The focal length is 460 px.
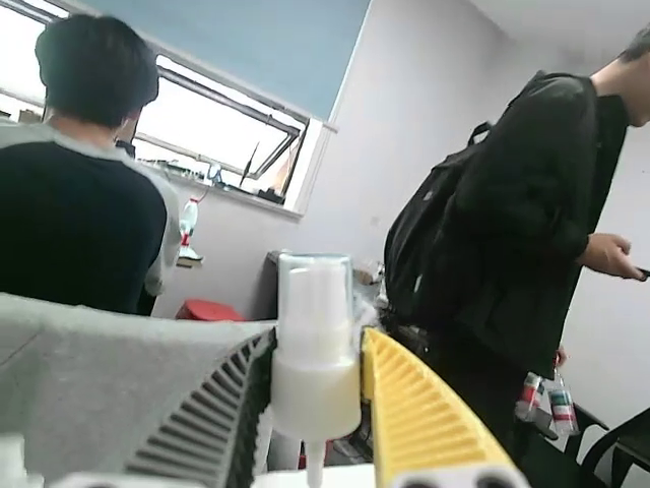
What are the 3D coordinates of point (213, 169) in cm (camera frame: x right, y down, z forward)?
(-65.1, -44.5, 266.8)

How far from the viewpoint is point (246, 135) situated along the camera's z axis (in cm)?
271.3

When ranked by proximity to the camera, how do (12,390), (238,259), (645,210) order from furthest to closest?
(238,259) → (645,210) → (12,390)

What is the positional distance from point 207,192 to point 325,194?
756mm

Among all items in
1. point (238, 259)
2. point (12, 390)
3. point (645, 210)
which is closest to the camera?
point (12, 390)

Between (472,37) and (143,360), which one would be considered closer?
(143,360)

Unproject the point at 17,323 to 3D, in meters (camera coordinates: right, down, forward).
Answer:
(-0.263, 0.067, 0.393)

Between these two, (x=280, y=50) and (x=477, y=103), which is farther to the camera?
(x=477, y=103)

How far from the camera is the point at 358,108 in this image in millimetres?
2859

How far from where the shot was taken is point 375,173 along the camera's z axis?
3.079 metres

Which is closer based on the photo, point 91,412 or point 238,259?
point 91,412

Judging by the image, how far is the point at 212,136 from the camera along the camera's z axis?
2620 mm

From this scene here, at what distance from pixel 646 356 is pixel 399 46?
7.054 ft

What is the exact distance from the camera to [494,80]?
3321 mm

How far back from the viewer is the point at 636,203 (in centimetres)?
231.1

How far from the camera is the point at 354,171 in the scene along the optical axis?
3.006m

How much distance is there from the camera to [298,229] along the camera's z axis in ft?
9.702

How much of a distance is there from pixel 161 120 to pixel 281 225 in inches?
36.18

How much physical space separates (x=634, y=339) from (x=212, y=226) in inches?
88.80

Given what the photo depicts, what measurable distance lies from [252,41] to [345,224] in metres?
1.278

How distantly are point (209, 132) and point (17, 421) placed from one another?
2.359 metres

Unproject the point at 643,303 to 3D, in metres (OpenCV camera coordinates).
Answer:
(1.509, 0.274, 2.180)

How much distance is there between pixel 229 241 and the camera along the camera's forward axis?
2.762 meters
